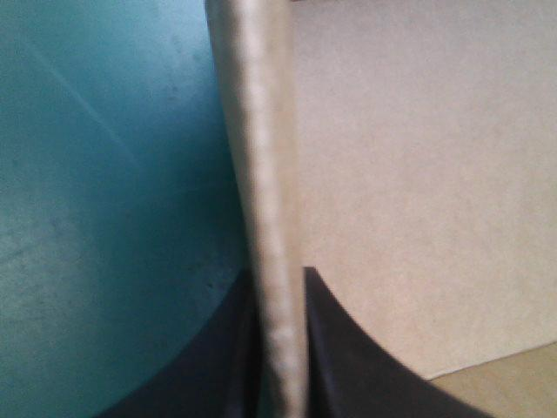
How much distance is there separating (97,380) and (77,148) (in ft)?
0.341

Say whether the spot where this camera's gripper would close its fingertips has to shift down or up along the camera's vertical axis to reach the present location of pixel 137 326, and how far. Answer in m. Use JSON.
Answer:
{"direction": "down", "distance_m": 0.031}

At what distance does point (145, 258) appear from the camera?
0.618 feet

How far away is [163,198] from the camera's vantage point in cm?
18.5

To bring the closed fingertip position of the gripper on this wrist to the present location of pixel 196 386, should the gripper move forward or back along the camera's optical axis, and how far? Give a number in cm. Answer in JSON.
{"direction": "back", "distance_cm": 5.4}

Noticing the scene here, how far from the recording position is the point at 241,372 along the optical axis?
0.232ft

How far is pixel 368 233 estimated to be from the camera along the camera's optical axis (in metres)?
0.202

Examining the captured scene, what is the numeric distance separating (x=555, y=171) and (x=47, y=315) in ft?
0.798

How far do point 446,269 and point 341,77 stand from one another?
10.6cm

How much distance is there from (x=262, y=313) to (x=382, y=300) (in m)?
0.128

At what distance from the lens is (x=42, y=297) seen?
185 millimetres

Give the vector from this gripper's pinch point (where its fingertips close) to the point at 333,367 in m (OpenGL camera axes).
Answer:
(0.008, 0.002, 0.049)

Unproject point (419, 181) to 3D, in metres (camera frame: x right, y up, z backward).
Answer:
(0.067, 0.003, -0.201)

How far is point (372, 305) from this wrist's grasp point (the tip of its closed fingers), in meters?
0.103

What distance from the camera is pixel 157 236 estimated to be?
187 millimetres

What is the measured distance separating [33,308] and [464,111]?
8.21 inches

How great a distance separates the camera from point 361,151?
0.639 feet

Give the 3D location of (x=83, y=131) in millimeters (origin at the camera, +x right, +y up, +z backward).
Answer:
(-77, 23, -176)

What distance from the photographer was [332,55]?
0.605 feet

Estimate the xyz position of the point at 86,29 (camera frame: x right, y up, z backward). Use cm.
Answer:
(-7.3, 6.2, -16.9)

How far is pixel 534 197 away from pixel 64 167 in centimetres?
21.6

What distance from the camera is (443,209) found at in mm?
206
